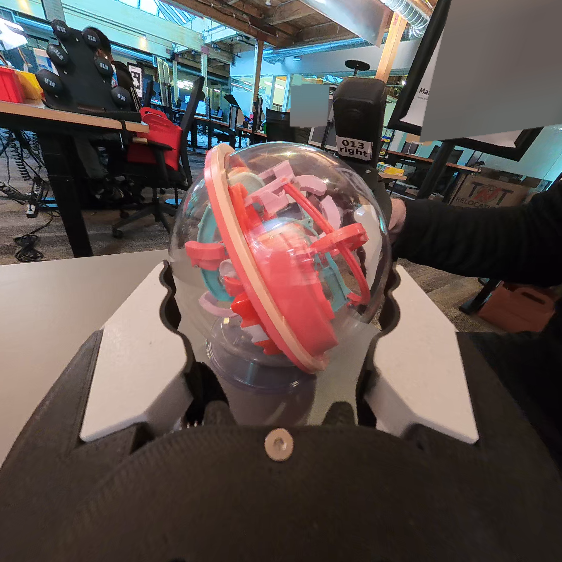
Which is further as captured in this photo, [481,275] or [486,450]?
[481,275]

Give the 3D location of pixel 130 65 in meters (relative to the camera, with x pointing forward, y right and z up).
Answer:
(2.436, -1.556, 2.224)

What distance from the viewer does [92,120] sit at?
97.4 centimetres

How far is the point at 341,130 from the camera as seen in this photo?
9.41 inches

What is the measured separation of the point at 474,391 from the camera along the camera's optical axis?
0.063 meters

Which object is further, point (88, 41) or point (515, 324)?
point (515, 324)

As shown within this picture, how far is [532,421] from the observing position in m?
0.216

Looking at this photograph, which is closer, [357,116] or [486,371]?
[486,371]

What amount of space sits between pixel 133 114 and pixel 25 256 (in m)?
1.023

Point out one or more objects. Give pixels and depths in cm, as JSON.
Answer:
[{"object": "maze ball", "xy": [279, 252], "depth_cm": 9.8}, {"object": "white table", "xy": [61, 304], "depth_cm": 22.6}, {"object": "dark sleeve", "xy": [468, 237], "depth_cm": 32.1}]

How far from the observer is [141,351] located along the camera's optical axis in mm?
74

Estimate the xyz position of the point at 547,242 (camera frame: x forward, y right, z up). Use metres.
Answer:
(0.293, 0.331, 0.048)

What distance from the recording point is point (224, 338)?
0.394 ft

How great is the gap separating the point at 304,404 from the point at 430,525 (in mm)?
159

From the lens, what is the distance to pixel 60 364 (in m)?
0.179

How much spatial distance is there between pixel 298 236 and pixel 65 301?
0.836ft

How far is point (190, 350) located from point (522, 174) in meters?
6.167

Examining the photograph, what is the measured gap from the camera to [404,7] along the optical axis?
351.9cm
